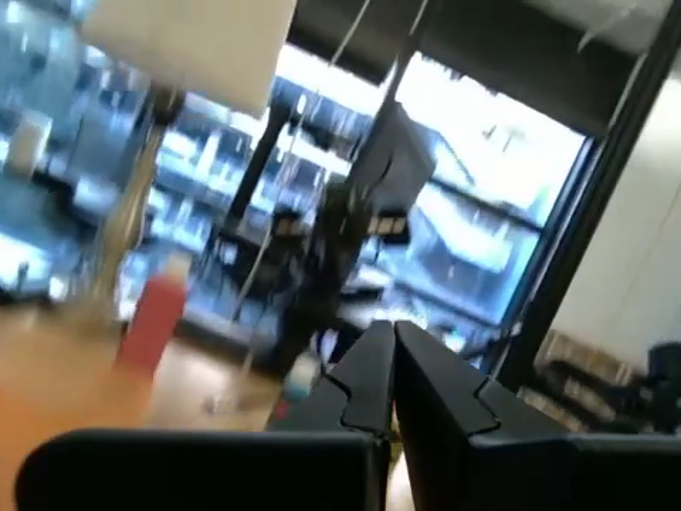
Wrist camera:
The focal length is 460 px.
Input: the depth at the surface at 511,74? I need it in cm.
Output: 318.8 cm
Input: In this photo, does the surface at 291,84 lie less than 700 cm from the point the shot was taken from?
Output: yes
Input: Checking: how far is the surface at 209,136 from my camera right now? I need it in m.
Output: 3.257 m
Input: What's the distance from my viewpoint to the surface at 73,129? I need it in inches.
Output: 125.8 in
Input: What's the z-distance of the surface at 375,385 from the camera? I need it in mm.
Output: 72 mm
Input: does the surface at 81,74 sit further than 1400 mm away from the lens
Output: yes
